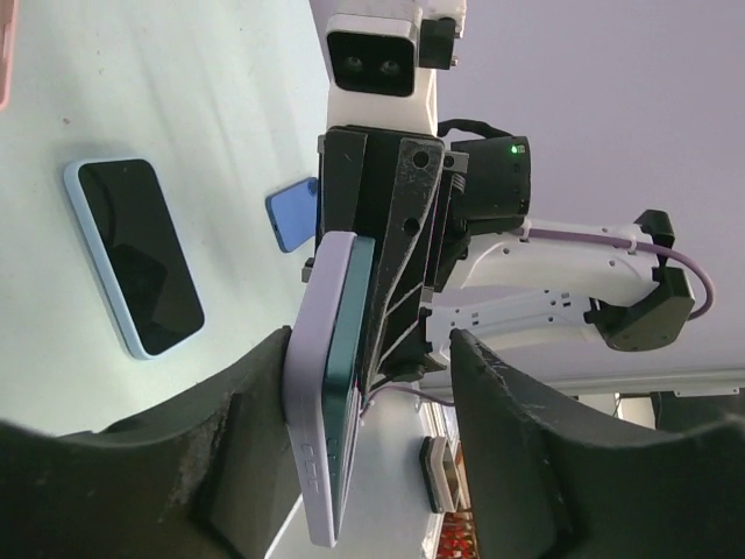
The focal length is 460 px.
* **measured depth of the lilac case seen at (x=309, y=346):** 131 mm.
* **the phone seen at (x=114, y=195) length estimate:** 146 mm.
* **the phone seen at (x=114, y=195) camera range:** 326 mm.
